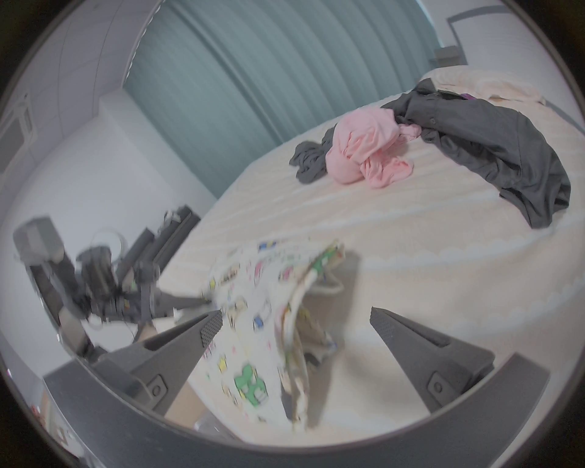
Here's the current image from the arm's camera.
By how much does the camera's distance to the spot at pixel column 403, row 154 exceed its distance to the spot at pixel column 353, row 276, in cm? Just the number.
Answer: 9.1
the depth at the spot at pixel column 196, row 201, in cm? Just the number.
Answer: 222.1
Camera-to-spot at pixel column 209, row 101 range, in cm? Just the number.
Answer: 130.2
